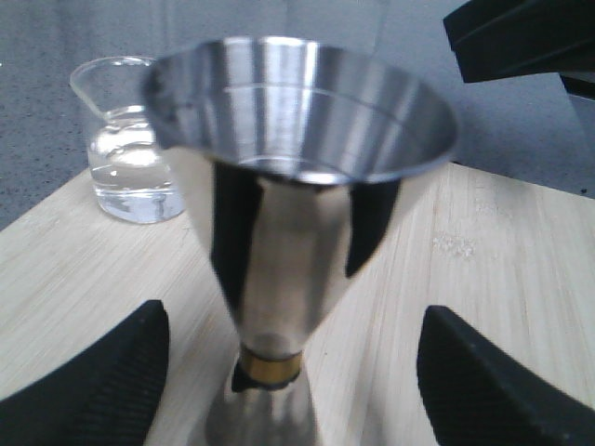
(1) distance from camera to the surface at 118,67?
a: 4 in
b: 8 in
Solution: b
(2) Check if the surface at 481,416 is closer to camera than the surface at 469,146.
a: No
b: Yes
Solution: b
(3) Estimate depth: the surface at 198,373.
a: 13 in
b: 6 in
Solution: b
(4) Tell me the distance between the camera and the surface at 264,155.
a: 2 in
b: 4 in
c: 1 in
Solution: b
